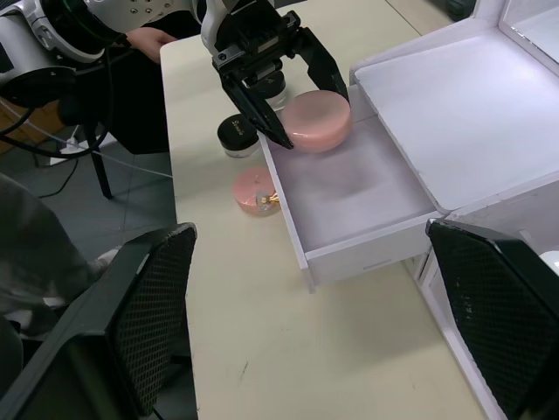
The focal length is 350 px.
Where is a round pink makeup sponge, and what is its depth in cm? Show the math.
Location: (317, 122)
Edges: (287, 132), (349, 109)
Apparent span = sqrt((349 - 287)**2 + (132 - 109)**2) = 66 px
Real span ~ 4.9 cm
Depth = focal length * real span / apparent span = 350 * 4.9 / 66 = 26.0 cm
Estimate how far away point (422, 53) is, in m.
0.292
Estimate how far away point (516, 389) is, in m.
0.067
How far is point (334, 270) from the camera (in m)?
0.227
